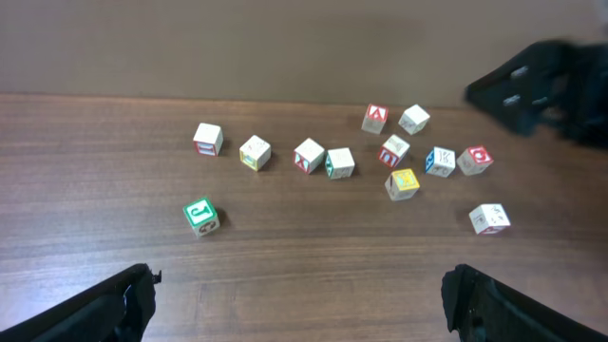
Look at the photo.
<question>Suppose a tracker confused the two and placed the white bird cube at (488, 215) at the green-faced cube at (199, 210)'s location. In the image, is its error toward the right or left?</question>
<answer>left</answer>
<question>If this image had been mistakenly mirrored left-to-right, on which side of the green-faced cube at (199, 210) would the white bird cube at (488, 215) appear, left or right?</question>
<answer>left</answer>
